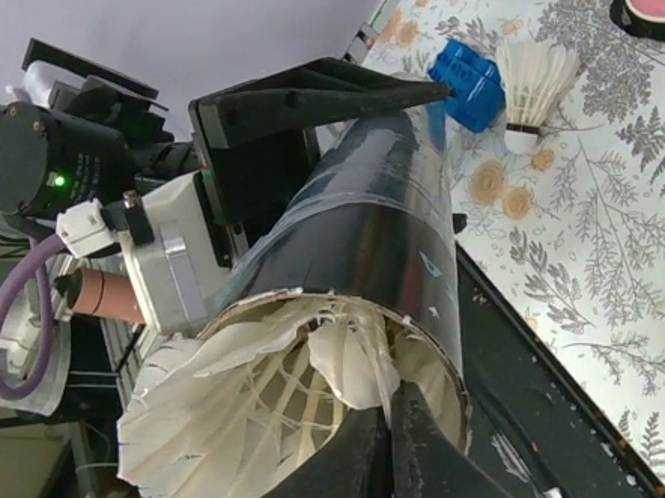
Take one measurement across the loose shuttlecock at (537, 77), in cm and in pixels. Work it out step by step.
Actual size ≈ 7.3 cm
Edge pixels: (537, 41), (537, 139)
Size in pixels = 139 - 41 = 98 px
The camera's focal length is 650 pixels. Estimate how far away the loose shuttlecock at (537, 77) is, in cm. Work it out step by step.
Depth = focal length * actual size / size in pixels = 650 * 7.3 / 98 = 48.4 cm
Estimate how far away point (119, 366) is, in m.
1.06
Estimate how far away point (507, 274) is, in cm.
52.9
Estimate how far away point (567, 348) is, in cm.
47.8
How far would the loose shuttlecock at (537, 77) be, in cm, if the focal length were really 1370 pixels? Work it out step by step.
Depth = focal length * actual size / size in pixels = 1370 * 7.3 / 98 = 102.1 cm
